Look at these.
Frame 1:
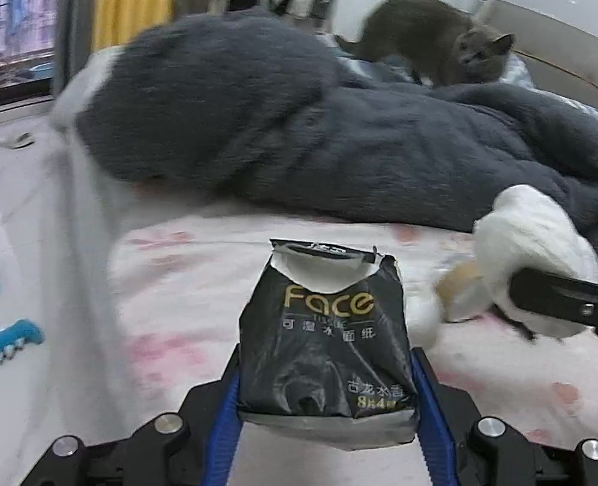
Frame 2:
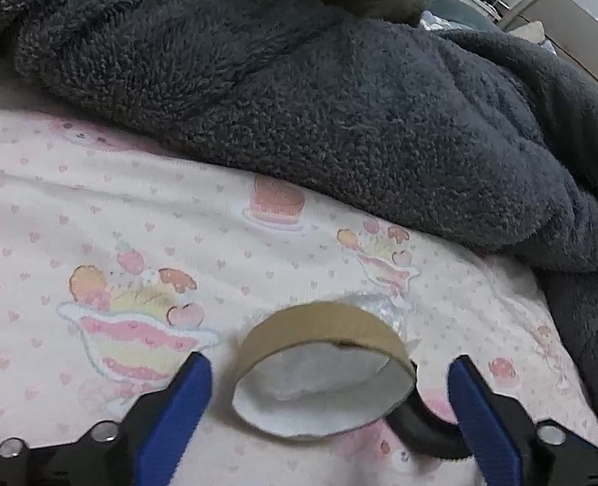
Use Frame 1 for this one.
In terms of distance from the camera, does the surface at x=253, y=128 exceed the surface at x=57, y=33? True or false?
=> false
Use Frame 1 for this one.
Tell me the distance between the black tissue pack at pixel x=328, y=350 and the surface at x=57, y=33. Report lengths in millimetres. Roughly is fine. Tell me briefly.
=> Close to 1908 millimeters.
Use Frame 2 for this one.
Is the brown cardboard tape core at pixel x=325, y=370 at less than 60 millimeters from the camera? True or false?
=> false
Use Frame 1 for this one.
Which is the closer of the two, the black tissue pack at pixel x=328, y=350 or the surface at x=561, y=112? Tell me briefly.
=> Going with the black tissue pack at pixel x=328, y=350.
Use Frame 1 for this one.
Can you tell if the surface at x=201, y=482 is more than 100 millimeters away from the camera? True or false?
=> false
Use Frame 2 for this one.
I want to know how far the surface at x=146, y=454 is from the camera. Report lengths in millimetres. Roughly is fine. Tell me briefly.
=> Roughly 66 millimeters from the viewpoint.
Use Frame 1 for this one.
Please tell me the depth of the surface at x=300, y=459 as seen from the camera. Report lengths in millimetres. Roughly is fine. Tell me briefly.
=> 156 millimeters or so.
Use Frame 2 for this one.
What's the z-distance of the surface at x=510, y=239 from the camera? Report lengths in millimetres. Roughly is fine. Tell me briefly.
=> It's 243 millimeters away.
